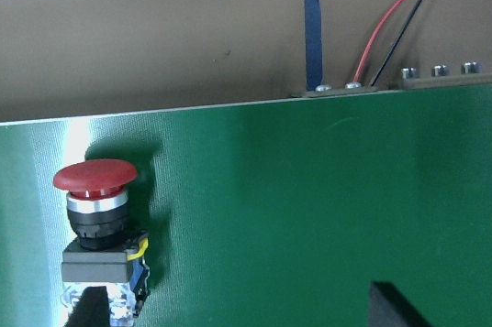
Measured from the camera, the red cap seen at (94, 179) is 19.9 cm away.
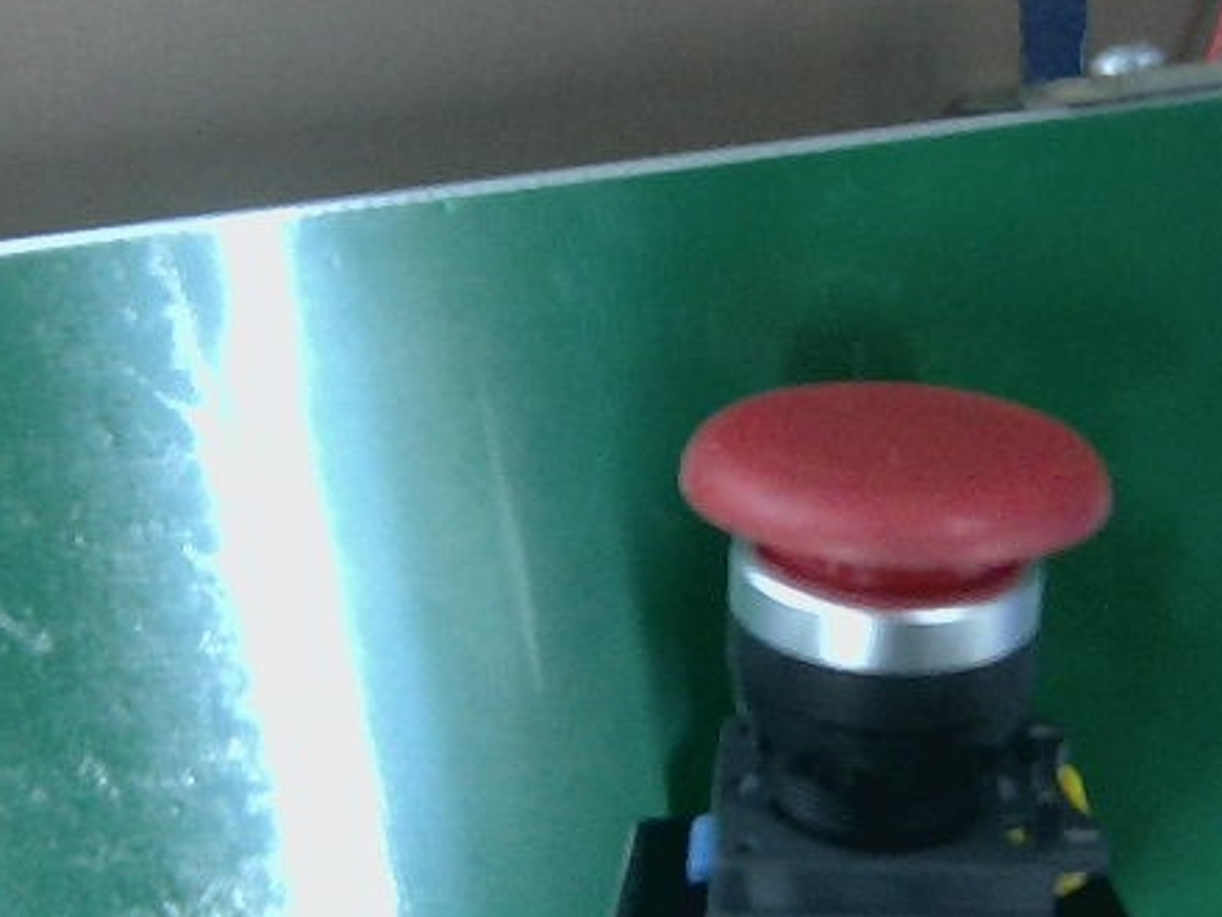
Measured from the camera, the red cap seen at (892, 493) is 11.8 cm away.
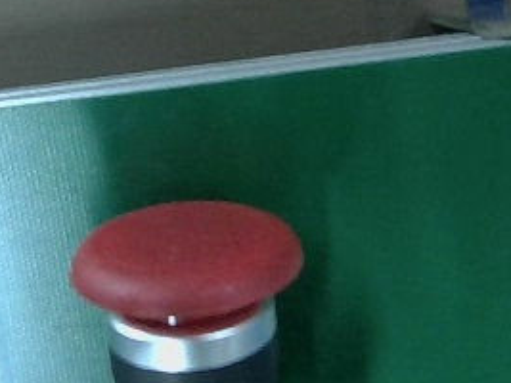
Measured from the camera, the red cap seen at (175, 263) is 15.0 cm away.
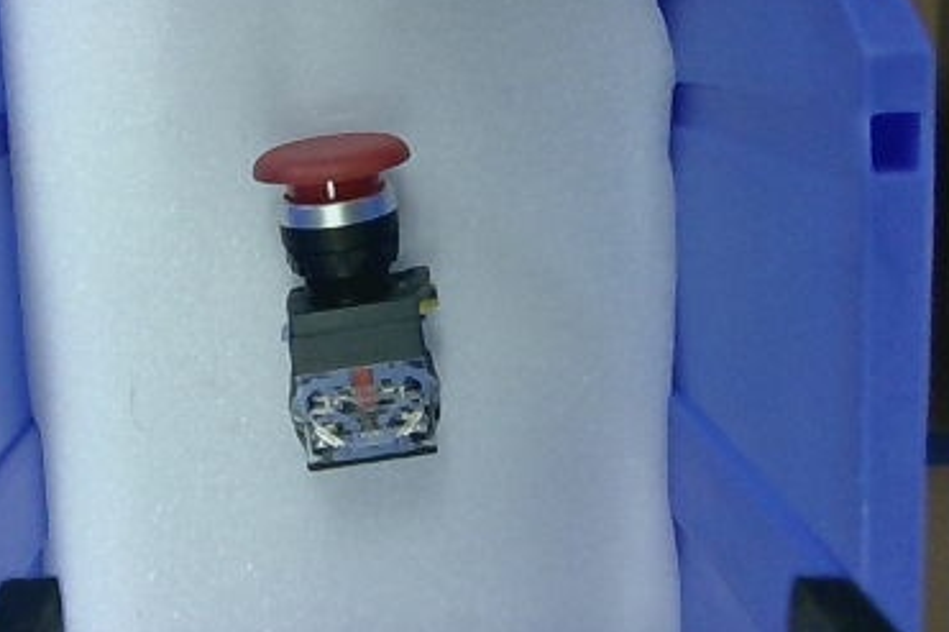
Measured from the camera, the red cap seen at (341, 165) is 27.3 cm away.
